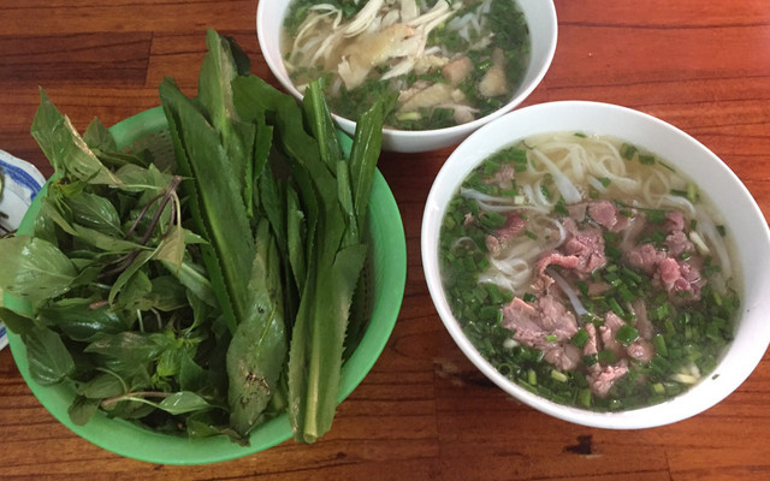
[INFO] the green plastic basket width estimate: 9 inches.
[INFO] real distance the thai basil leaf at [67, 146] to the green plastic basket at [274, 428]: 7 inches.
